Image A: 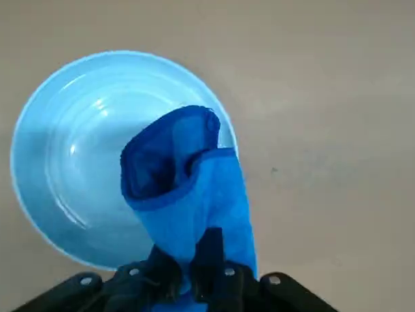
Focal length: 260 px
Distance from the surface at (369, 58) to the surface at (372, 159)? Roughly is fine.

Around 0.11 m

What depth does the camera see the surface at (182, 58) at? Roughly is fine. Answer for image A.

Around 0.25 m

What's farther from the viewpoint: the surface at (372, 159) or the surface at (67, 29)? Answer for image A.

The surface at (372, 159)

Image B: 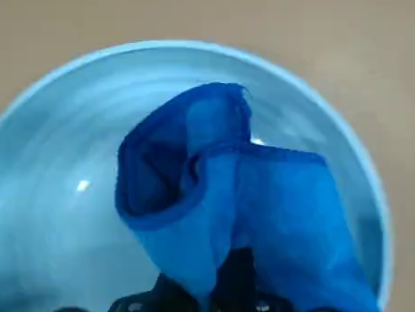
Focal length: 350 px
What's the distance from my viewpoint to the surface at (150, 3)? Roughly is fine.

Around 0.17 m

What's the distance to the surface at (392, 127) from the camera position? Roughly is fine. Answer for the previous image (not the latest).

Around 0.28 m

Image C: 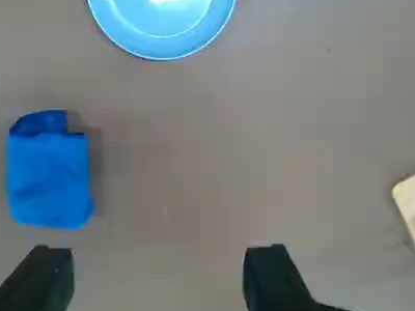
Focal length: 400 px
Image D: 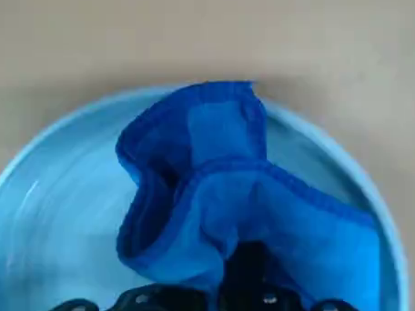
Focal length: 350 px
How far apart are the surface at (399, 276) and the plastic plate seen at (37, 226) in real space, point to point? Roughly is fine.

Around 0.17 m

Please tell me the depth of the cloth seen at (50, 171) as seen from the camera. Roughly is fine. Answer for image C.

Around 0.55 m

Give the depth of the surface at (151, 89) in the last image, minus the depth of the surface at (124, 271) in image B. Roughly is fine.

-0.03 m

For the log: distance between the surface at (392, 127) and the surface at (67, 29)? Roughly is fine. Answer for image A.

Around 0.34 m

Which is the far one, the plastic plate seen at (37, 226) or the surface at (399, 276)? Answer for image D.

The plastic plate seen at (37, 226)

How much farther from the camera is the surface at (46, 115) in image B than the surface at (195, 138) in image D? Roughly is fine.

0.03 m

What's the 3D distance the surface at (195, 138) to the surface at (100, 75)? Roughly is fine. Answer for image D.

Around 0.07 m

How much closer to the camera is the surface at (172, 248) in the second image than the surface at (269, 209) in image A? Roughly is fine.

0.17 m

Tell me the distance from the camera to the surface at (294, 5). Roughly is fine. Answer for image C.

Around 0.55 m

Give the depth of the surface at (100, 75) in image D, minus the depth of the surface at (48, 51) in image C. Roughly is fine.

-0.36 m

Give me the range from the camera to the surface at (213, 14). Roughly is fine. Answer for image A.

Around 0.25 m

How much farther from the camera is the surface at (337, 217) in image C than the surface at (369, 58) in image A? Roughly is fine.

0.39 m

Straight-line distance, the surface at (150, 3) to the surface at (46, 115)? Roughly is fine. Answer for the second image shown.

Around 0.07 m

